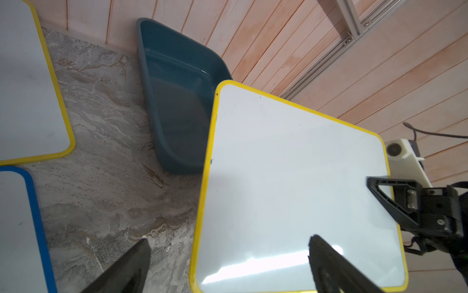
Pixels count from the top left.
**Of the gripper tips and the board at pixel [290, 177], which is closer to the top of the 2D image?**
The board at pixel [290, 177] is nearer the top of the 2D image than the gripper tips.

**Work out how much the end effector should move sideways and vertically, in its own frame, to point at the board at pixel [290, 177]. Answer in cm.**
Go 6.9 centimetres to the right and 2.2 centimetres down.

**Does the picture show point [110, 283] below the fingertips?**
Yes.

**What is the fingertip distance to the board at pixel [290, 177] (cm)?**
11.6 centimetres, roughly.

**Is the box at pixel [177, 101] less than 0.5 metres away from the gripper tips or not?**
Yes.

